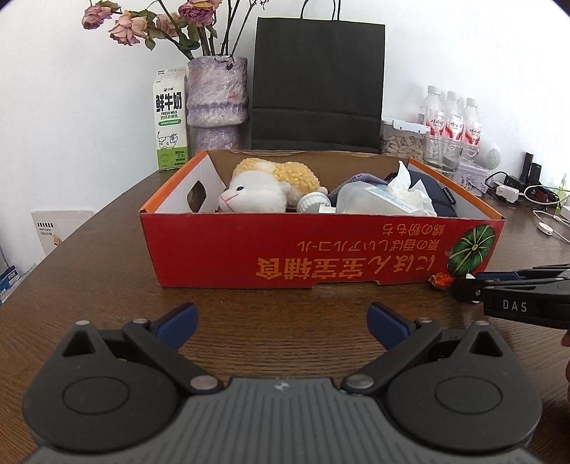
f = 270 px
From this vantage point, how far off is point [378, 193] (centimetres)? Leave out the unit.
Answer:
22.9
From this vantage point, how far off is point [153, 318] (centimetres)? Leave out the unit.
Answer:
18.1
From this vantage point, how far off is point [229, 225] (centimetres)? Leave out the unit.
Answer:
17.8
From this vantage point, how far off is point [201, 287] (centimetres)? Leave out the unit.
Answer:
21.1
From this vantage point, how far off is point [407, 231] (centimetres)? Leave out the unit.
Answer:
18.8
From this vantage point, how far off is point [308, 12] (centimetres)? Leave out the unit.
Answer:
43.3
